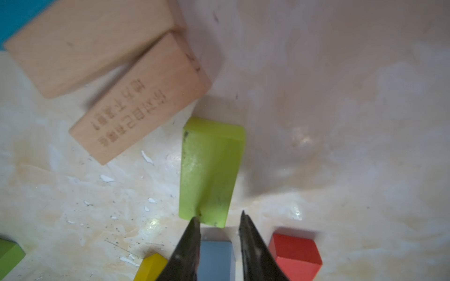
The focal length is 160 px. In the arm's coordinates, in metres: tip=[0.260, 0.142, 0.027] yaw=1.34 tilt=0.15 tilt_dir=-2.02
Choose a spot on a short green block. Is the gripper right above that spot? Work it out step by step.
Short green block: pixel (209, 170)
Where the gripper would land: (221, 224)
Gap right in the image: about -0.007 m
Gap up in the image: about 0.036 m
Image right, in the arm's axes = (cos(yaw), sin(yaw)) = (cos(1.34), sin(1.34)) = (0.229, 0.973)
Image up, in the arm's axes = (-sin(yaw), cos(yaw)) = (-0.973, 0.229)
Move = gap right * image right + gap up * image up = -0.007 * (0.229, 0.973) + 0.036 * (-0.973, 0.229) = (-0.037, 0.001) m
Target = tip + move = (0.260, 0.142) + (-0.037, 0.001) = (0.223, 0.143) m
Length of the move = sqrt((-0.037)^2 + 0.001^2) = 0.037 m
Lined up (within 0.02 m)? 0.037 >= 0.02, so no
